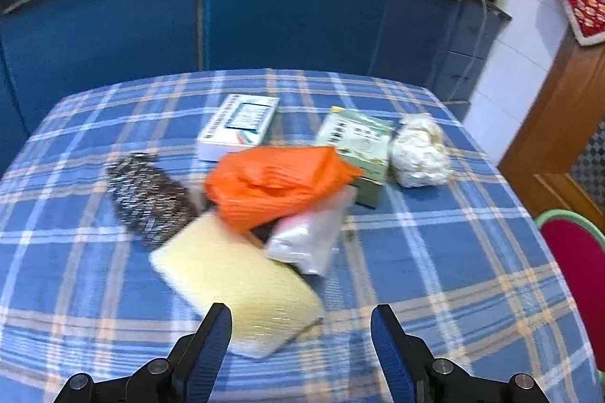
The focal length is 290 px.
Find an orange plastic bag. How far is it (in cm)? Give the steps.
Pixel: (278, 183)
Edge pixels: (211, 203), (340, 157)
Apparent size = sqrt((340 - 211)^2 + (203 - 157)^2) = 137 px
Physical size: about 7.1 cm
Depth = focal length * physical size / apparent size = 290 * 7.1 / 137 = 15.0 cm
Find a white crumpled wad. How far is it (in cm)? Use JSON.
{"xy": [421, 150], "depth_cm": 19.2}
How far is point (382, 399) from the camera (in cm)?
12.5
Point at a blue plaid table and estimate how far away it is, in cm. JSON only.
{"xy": [404, 251], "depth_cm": 18.5}
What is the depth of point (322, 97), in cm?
30.4
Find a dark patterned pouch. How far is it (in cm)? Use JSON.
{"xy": [148, 197], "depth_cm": 15.2}
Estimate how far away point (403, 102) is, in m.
0.331
